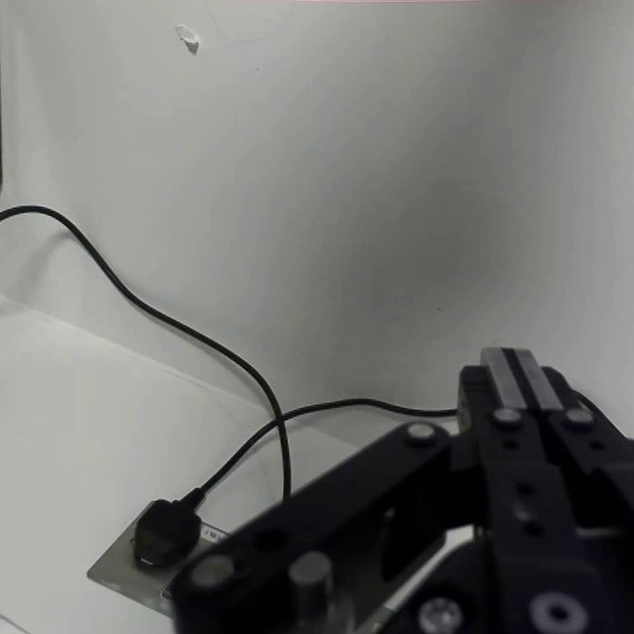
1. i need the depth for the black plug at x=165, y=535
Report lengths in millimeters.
Roughly 476 millimeters.
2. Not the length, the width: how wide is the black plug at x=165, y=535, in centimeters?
Looks like 4.9 centimeters.
